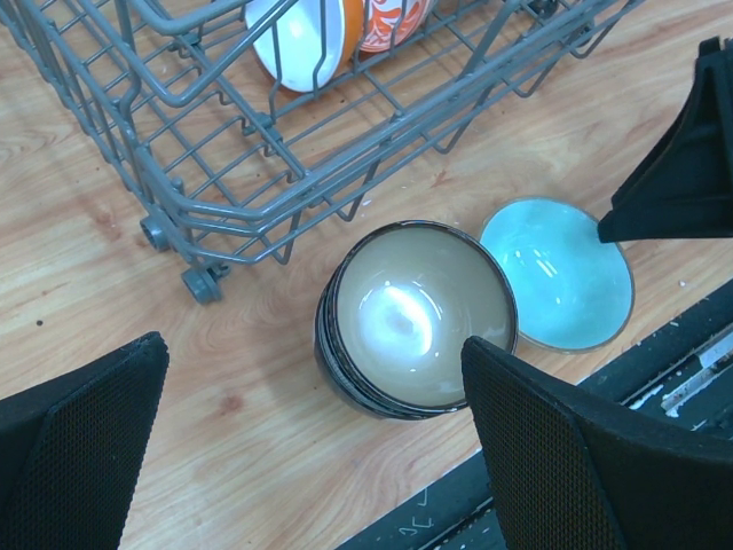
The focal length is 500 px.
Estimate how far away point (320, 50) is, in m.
0.379
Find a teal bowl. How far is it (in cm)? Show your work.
Pixel: (567, 269)
Opposite edges: (530, 198), (595, 348)
Size in the image = √((595 − 530)² + (348 − 198)²) = 163 px
Actual size ≈ 11.7 cm
Depth = focal length × actual size ÷ size in the image = 500 × 11.7 ÷ 163 = 35.9 cm
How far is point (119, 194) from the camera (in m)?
0.393
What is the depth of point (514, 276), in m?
0.381
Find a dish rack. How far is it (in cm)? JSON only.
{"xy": [243, 157], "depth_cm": 41.3}
